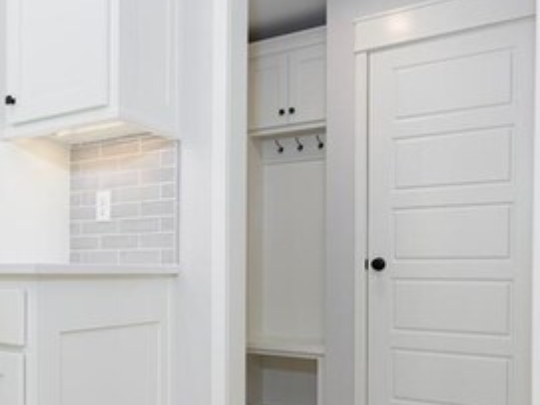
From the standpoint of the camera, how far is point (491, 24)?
10.1 feet

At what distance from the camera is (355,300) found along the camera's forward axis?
3225mm

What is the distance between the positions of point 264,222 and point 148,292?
7.14ft

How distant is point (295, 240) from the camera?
3934 millimetres

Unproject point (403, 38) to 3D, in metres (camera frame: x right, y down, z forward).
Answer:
(0.69, -0.85, 3.26)

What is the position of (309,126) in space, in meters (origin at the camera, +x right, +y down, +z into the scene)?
(0.23, -0.46, 3.73)

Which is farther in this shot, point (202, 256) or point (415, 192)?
point (415, 192)

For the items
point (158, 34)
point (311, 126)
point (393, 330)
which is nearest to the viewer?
point (158, 34)

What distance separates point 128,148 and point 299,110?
173 centimetres

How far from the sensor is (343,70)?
11.2 feet

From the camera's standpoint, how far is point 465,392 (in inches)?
115

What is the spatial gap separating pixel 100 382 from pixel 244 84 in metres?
1.16

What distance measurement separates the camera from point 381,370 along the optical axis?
10.3 ft

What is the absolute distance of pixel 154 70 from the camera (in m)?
1.97

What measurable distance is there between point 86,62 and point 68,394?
3.42 ft

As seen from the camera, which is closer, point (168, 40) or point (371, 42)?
point (168, 40)

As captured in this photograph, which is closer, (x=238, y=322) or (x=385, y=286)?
(x=238, y=322)

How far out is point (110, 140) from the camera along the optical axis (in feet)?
7.38

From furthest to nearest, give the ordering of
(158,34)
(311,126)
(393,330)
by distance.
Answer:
(311,126), (393,330), (158,34)

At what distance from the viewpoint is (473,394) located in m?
2.90

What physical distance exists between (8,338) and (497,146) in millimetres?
2480

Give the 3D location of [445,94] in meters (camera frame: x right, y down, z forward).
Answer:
(0.90, -0.54, 3.17)

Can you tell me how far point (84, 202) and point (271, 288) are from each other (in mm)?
1936
